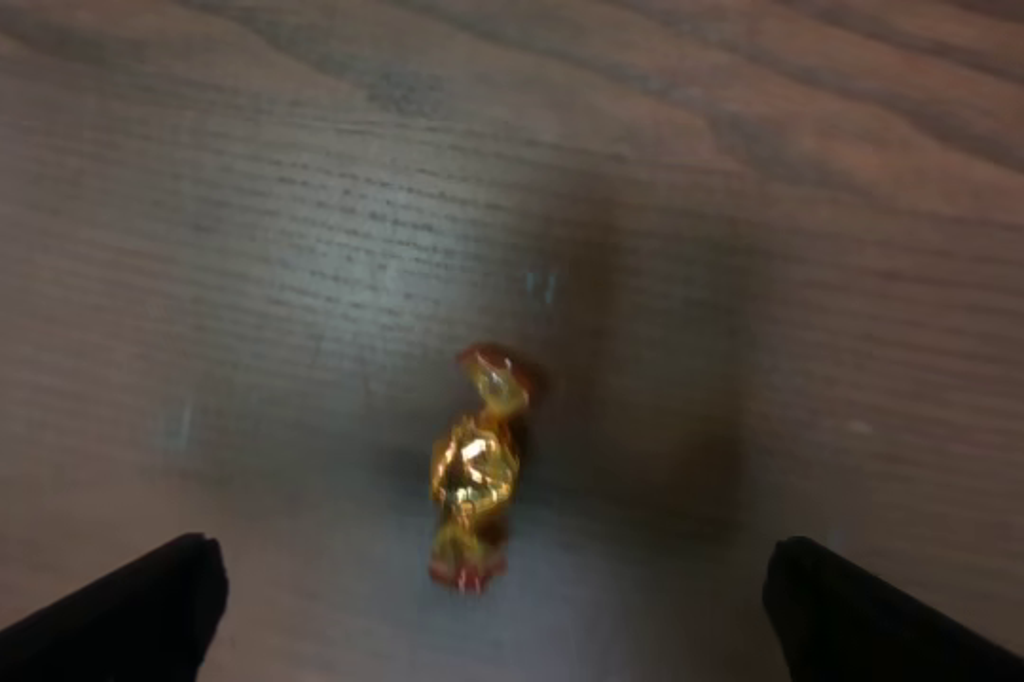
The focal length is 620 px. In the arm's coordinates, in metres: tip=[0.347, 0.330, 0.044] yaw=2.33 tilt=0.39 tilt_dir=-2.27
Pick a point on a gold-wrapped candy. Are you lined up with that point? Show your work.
Gold-wrapped candy: at (475, 465)
Spot straight below the gripper: (516, 459)
Offset right in the image ≈ -0.010 m
Offset up in the image ≈ -0.002 m
Image right, in the arm's axes = (cos(yaw), sin(yaw)) = (cos(2.33), sin(2.33)) = (-0.688, 0.725)
Image up, in the arm's axes = (-sin(yaw), cos(yaw)) = (-0.725, -0.688)
Move = offset right × image right + offset up × image up = -0.010 × (-0.688, 0.725) + (-0.002) × (-0.725, -0.688) = (0.008, -0.006) m
Goal = tip + move = (0.347, 0.330) + (0.008, -0.006) = (0.355, 0.324) m
Length of the move = √(0.008² + (-0.006)²) = 0.010 m
Lined up (within 0.02 m)? 0.010 < 0.02, so yes
